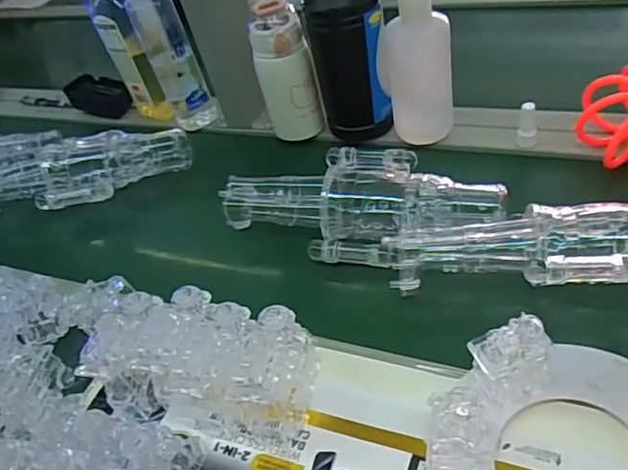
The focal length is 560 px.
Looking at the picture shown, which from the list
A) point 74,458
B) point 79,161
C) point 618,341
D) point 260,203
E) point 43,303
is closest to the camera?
point 74,458

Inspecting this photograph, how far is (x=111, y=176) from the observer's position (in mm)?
713

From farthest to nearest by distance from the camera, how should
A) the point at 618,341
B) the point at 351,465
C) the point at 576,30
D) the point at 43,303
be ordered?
the point at 576,30, the point at 43,303, the point at 618,341, the point at 351,465

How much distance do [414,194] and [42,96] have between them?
2.399ft

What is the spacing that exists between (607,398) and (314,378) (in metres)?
0.230

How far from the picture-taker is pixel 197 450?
0.445 meters

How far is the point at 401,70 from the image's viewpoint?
635mm

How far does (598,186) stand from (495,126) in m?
0.140

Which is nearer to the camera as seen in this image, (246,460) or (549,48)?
(246,460)

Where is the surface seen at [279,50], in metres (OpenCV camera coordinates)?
(-0.039, -0.213, 0.662)

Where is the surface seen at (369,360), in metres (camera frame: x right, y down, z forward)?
(0.048, 0.108, 0.473)

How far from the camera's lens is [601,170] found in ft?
1.915

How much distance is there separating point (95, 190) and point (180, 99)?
173 millimetres

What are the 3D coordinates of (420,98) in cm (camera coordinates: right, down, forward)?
(12.5, -15.8, 65.4)

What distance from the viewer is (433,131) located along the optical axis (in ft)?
2.209

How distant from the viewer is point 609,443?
14.91 inches

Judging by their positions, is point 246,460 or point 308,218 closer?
point 246,460

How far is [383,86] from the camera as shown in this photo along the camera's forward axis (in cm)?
66.6

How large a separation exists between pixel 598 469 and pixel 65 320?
487mm

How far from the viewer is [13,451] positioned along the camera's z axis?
38.4cm

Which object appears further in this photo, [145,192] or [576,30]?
[576,30]

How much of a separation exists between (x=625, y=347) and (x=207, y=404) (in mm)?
371

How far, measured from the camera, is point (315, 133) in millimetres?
740
